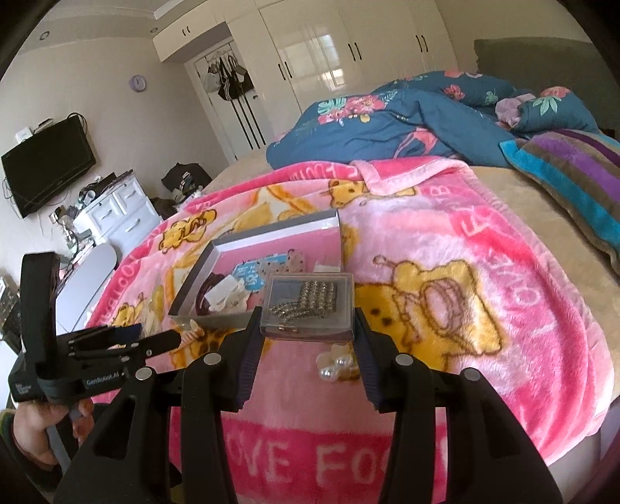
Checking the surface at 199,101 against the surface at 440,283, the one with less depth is the surface at 440,283.
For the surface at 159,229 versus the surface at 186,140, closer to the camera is the surface at 159,229.
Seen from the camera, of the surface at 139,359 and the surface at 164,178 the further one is the surface at 164,178.
